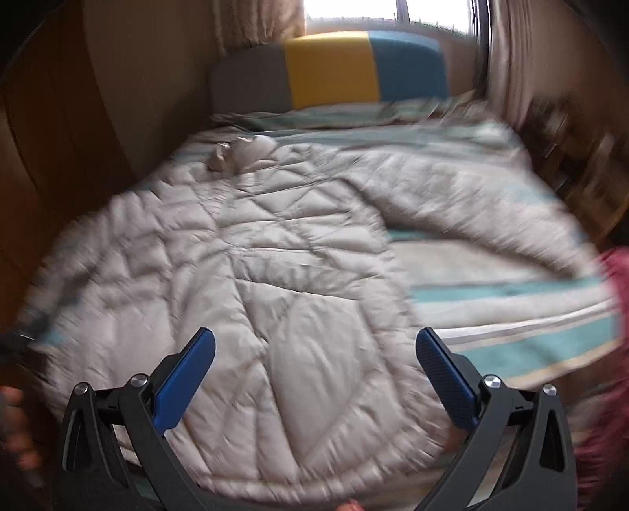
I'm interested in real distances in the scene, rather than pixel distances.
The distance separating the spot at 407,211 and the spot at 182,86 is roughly 151.0 cm.
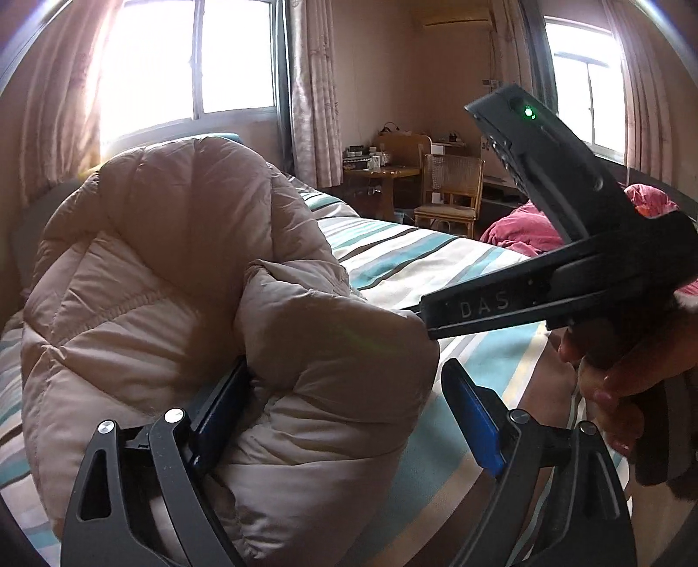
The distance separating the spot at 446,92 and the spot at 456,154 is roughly 66.6 cm.
